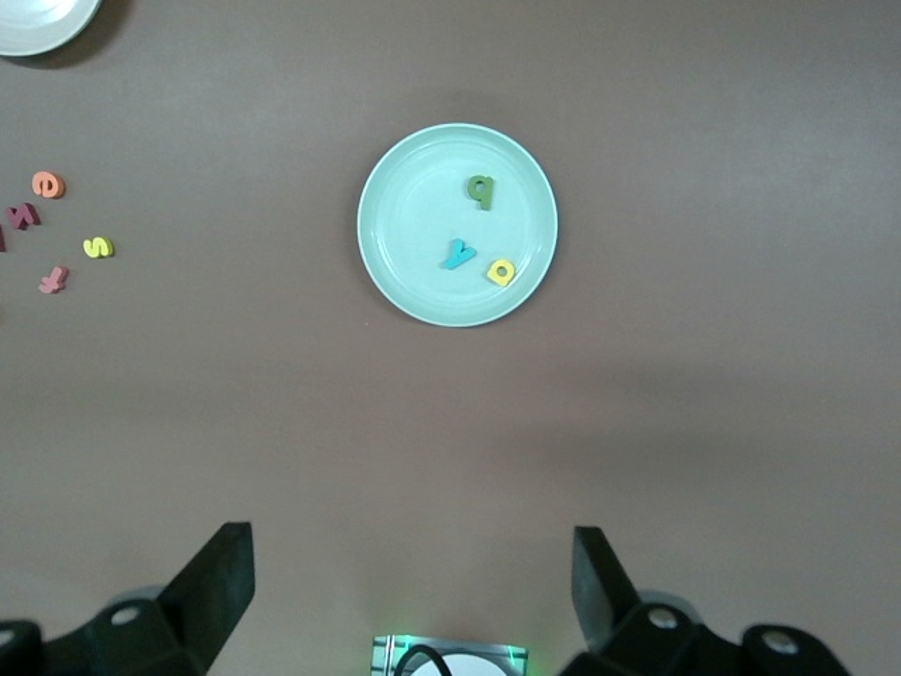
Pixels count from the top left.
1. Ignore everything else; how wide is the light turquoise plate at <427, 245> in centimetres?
19.8
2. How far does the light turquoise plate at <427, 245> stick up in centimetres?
1.9
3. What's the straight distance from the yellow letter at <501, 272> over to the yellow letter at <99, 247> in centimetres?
41.9
